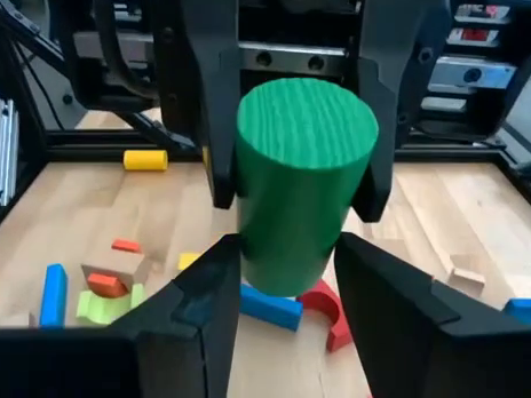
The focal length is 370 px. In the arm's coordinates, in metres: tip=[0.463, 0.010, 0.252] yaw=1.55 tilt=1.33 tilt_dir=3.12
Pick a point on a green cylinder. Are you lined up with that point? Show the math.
Green cylinder: pixel (308, 125)
Spot straight below the gripper: (280, 278)
Offset right in the image ~ 0.002 m
Offset up in the image ~ -0.009 m (measured parallel to the ground, though from here the point appears above the landing spot)
Image right, in the arm's axes = (cos(yaw), sin(yaw)) = (cos(1.55), sin(1.55)) = (0.021, 1.000)
Image up, in the arm's axes = (-sin(yaw), cos(yaw)) = (-1.000, 0.021)
Move = offset right * image right + offset up * image up = 0.002 * (0.021, 1.000) + (-0.009) * (-1.000, 0.021) = (0.009, 0.002) m
Goal = tip + move = (0.463, 0.010) + (0.009, 0.002) = (0.472, 0.012) m
Distance to move = sqrt(0.009**2 + 0.002**2) = 0.009 m
Lined up (within 0.02 m)? 0.009 < 0.02, so yes
